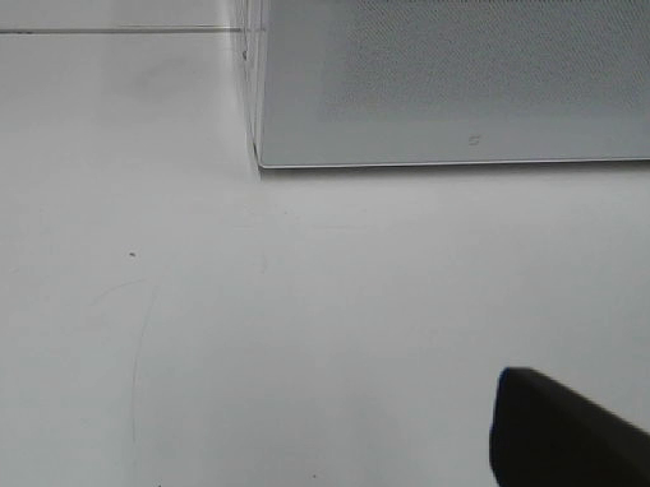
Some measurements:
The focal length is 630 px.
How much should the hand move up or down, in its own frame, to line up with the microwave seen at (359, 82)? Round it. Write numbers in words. four centimetres up
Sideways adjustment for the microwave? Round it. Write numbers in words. ten centimetres right
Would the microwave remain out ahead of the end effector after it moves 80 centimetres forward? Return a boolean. false
